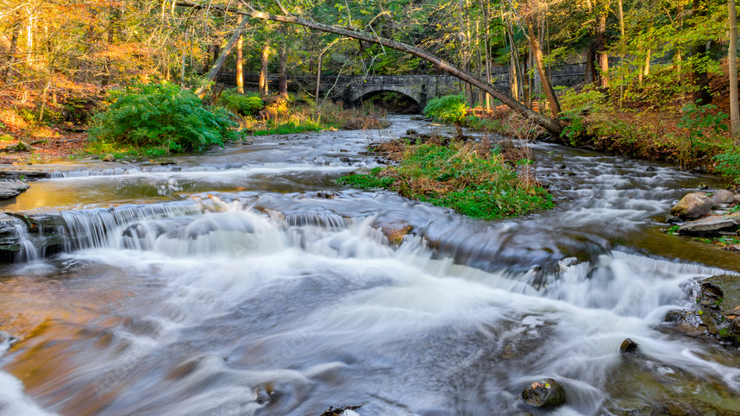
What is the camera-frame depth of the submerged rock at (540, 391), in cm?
330.5
